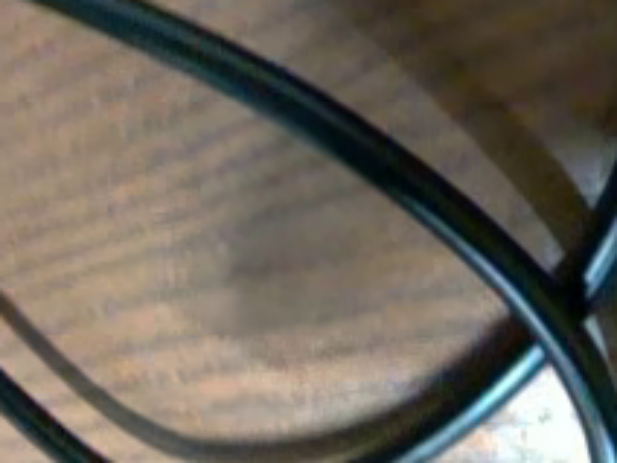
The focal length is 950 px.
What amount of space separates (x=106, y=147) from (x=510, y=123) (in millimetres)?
45

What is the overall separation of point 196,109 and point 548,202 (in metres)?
0.035

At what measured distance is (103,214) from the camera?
0.106 meters

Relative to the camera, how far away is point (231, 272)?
0.326ft

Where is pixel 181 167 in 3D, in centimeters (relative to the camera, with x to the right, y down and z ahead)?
(-1.3, -0.6, 9.7)

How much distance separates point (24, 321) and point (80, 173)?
27mm

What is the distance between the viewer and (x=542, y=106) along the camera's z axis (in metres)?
0.073

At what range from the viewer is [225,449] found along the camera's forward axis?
4.47 inches

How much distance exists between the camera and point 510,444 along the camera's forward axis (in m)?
0.090

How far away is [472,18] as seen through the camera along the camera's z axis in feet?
0.241

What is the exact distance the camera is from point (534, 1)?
0.230 feet

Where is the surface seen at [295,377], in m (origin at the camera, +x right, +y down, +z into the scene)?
(-0.001, 0.016, 0.101)

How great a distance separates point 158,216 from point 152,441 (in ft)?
0.111

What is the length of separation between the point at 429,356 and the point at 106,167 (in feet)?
0.130

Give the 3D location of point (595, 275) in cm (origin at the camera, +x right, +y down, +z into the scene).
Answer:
(2.4, 0.4, 7.6)

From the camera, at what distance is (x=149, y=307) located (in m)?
0.109

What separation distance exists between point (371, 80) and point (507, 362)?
0.092ft

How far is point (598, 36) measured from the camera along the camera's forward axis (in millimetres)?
69
